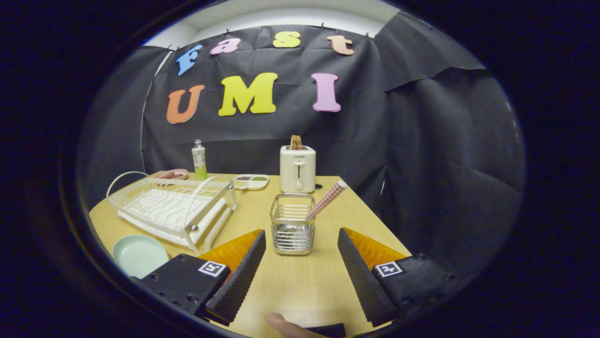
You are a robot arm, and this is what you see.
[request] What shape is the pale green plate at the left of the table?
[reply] Round
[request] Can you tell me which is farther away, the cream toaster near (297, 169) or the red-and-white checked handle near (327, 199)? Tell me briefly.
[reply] Looks like the cream toaster.
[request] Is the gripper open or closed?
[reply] The gripper is open.
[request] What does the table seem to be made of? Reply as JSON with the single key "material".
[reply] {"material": "wood"}
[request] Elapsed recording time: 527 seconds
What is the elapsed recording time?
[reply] The elapsed recording time is 527 seconds.
